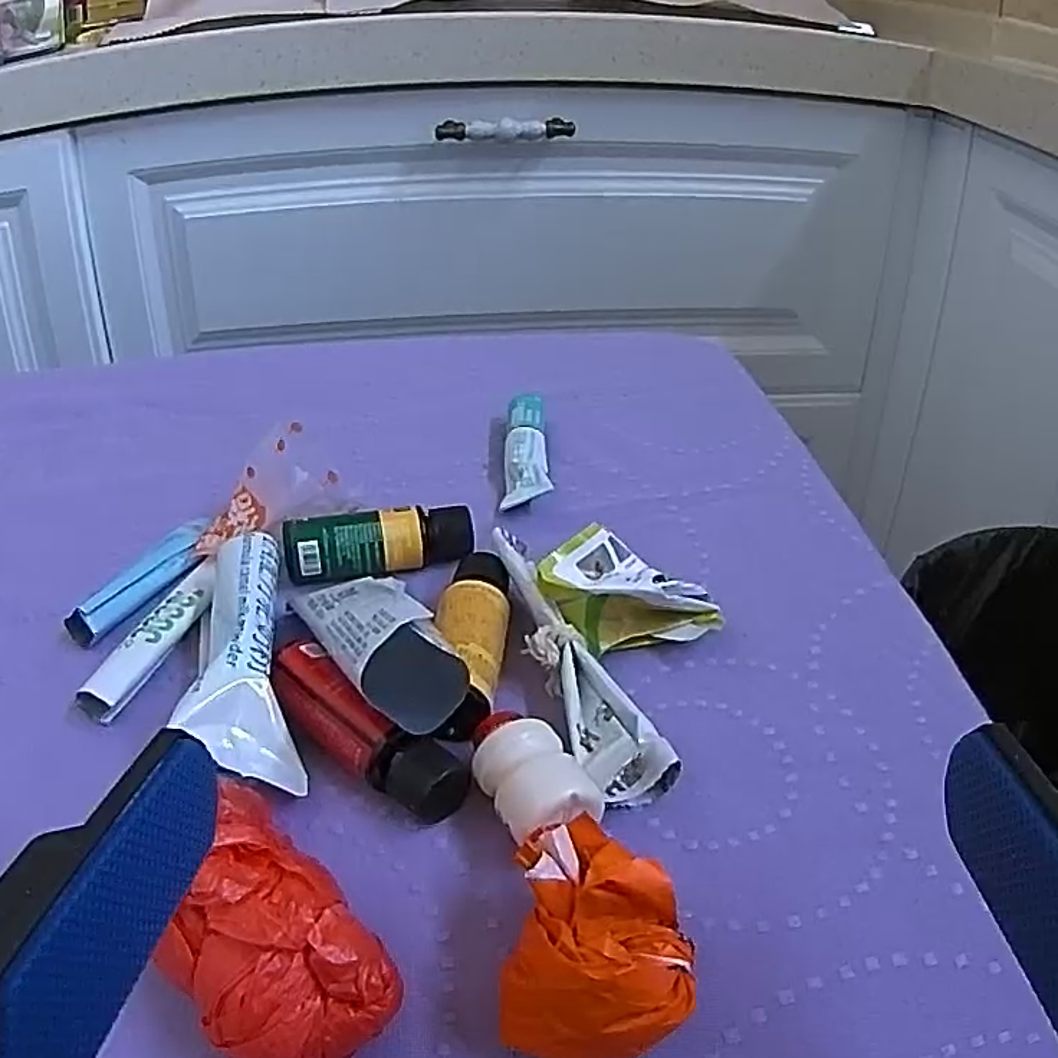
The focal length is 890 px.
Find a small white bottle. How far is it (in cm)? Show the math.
Position in the image: (521, 765)
Edge pixels: (493, 803), (567, 753)
Apparent size = sqrt((567 - 493)**2 + (803 - 753)**2) = 89 px
True size ~ 2.3 cm
Depth = focal length * true size / apparent size = 890 * 2.3 / 89 = 23.0 cm
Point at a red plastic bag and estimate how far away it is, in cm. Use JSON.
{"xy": [289, 985], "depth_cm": 15.1}
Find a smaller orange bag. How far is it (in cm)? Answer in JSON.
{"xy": [600, 966], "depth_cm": 15.6}
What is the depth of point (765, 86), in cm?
71.5
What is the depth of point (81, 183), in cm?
66.6
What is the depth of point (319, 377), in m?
0.46
